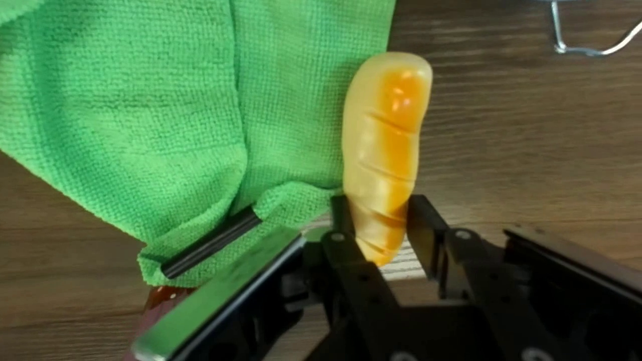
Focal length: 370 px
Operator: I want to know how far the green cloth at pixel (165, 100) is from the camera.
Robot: 0.150 m
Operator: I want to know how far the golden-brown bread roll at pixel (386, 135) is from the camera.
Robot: 0.144 m
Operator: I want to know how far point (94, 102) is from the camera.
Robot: 0.148 m
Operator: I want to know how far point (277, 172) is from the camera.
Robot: 0.170 m
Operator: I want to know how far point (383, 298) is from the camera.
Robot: 0.089 m
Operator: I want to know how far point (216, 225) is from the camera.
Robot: 0.172 m
